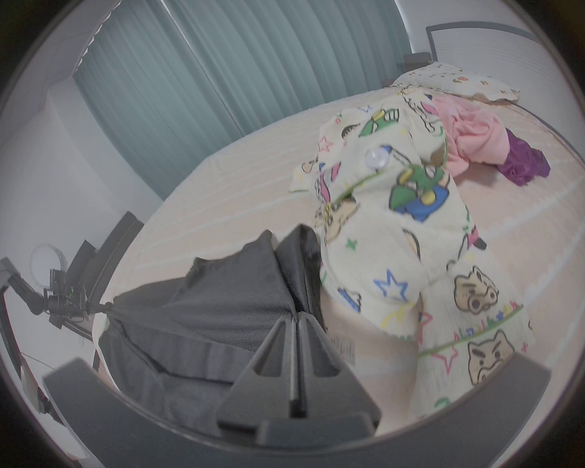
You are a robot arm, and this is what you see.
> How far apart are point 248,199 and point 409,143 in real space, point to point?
Around 28.3 cm.
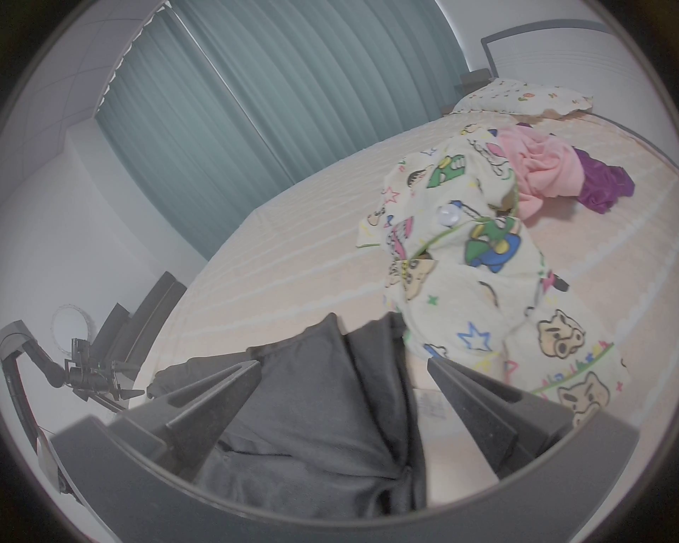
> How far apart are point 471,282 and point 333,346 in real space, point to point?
Around 14.1 cm.
